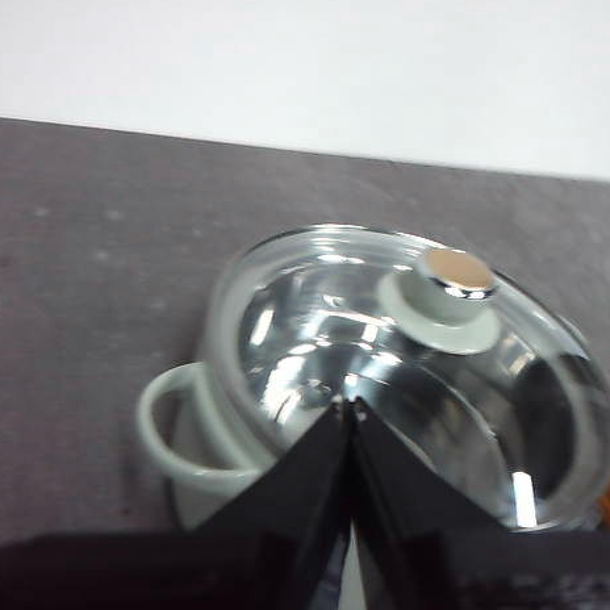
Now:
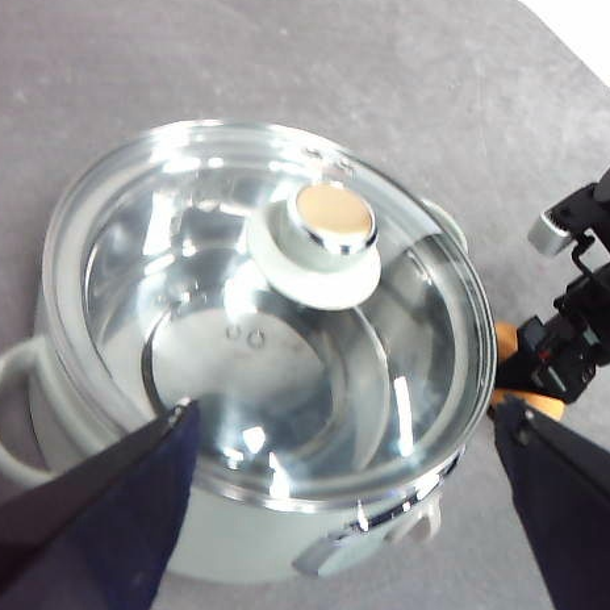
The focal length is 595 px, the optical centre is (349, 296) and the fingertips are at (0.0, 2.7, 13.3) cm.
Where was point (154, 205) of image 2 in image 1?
[301, 291]
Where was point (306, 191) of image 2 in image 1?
[433, 251]
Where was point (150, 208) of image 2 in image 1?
[298, 293]
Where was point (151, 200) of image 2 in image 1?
[300, 286]
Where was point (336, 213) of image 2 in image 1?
[459, 269]
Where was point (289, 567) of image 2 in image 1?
out of view
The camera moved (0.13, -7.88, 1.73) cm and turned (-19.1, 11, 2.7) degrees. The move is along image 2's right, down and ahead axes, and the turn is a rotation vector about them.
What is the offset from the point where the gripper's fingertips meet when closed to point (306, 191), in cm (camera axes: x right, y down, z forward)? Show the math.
In image 1: (433, 251)
Lens distortion: small
Without the rotation = (433, 251) rotated by (19.1, -11, -2.7) degrees = (312, 37)
Disparity in y = 37 - 191 = -154 px
Pixels from centre = 37 - 296 = -259 px
Depth = (focal length × move down - pixels from centre × move ahead) / disparity = (595 × (-7.88) - (-259) × 1.73) / (-154) = (-4688.6 - (-448.07)) / (-154) = -4240.53 / (-154) = 27.5 cm
Right of the camera = (x - centre x) × depth / focal length = (306 - 349) × 27.5 / 595 = -2.0 cm
Down from the camera = (y - centre y) × depth / focal length = (191 - 296) × 27.5 / 595 = -4.9 cm
From the fingertips = (right, down, depth) - fingertips = (-2.0, -4.9, 27.5) - (0.0, 2.7, 13.3) = (-2.0, -7.6, 14.2) cm
If I closed now, would that point be between the fingertips? no
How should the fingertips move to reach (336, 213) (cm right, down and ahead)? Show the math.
In image 1: (459, 269)
Lens distortion: small
Without the rotation = (459, 269) rotated by (19.1, -11, -2.7) degrees = (340, 58)
Disparity in y = 58 - 213 = -155 px
Pixels from centre = 58 - 296 = -238 px
Depth = (focal length × move down - pixels from centre × move ahead) / disparity = (595 × (-7.88) - (-238) × 1.73) / (-155) = (-4688.6 - (-411.74)) / (-155) = -4276.86 / (-155) = 27.6 cm
Right of the camera = (x - centre x) × depth / focal length = (336 - 349) × 27.6 / 595 = -0.6 cm
Down from the camera = (y - centre y) × depth / focal length = (213 - 296) × 27.6 / 595 = -3.9 cm
From the fingertips = (right, down, depth) - fingertips = (-0.6, -3.9, 27.6) - (0.0, 2.7, 13.3) = (-0.6, -6.6, 14.3) cm
If I closed now, would that point be between the fingertips? no
